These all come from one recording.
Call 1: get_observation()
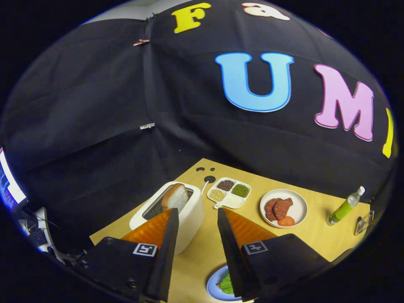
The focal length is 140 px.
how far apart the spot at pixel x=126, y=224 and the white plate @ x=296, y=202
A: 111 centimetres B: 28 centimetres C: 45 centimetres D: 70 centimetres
D
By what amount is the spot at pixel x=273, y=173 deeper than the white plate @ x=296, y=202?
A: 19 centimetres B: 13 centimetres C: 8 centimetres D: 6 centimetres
A
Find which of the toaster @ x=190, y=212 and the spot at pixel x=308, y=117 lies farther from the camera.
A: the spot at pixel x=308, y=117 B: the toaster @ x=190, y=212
A
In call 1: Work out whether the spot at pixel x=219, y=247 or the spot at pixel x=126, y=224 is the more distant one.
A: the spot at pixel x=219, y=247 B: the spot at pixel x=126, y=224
B
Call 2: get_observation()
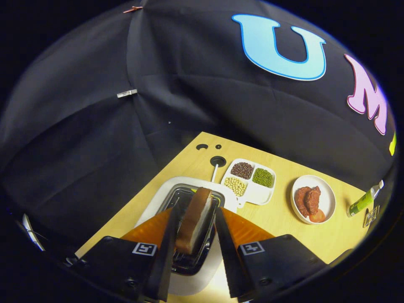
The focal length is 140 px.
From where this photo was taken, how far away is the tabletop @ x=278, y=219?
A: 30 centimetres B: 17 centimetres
A
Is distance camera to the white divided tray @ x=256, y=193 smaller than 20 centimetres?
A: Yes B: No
B
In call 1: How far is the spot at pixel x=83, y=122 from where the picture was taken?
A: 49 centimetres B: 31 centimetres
A
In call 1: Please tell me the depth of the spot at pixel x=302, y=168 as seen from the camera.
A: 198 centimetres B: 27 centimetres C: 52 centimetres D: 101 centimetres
C
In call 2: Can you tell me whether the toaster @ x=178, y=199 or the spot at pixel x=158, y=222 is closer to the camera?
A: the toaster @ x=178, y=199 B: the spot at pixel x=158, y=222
B
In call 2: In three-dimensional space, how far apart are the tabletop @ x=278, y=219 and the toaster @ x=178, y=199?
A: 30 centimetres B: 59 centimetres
A
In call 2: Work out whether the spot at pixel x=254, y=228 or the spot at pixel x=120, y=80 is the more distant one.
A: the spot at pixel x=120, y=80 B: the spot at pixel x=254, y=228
A
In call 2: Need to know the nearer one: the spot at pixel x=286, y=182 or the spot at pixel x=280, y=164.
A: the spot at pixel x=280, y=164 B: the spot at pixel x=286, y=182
B
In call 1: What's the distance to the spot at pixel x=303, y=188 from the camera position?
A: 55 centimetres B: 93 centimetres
A
